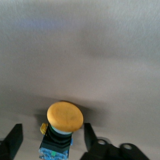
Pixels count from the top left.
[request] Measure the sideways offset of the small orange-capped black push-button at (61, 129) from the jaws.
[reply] 1.1 cm right.
